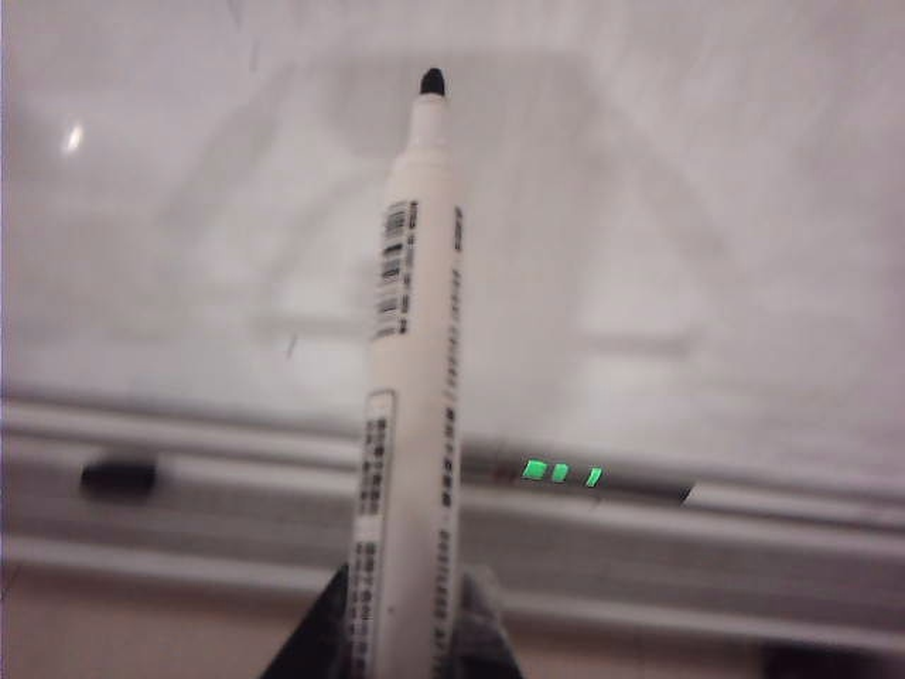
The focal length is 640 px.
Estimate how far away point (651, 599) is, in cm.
32.7
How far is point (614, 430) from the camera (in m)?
0.318
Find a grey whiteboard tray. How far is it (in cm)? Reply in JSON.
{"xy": [736, 552], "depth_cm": 35.1}
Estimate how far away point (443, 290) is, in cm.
9.8
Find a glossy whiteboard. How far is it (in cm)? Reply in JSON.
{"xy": [679, 212], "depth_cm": 21.8}
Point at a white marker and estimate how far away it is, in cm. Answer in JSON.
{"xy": [412, 368], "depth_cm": 9.3}
